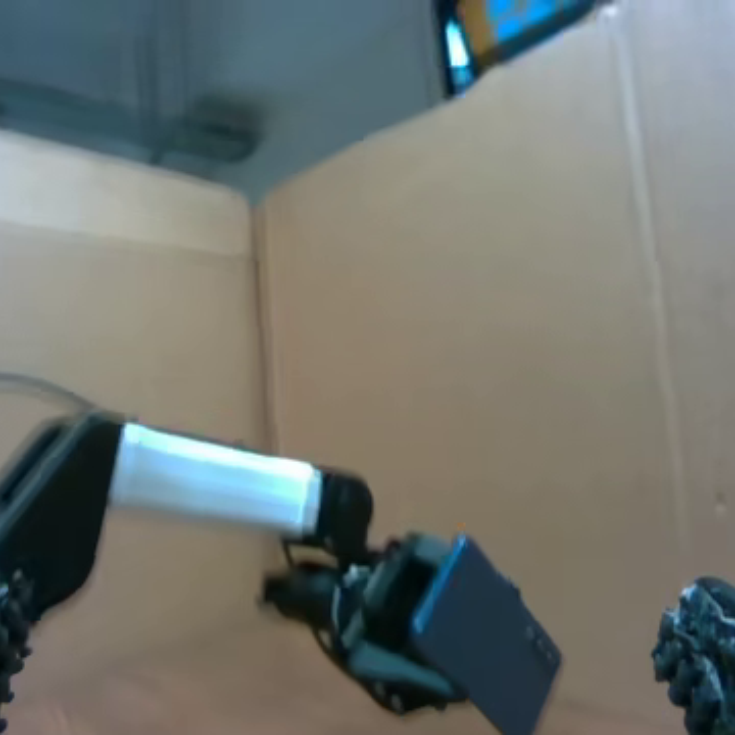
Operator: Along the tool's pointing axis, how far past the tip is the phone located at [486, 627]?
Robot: Roughly 25.2 centimetres
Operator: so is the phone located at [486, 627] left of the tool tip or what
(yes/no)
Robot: No
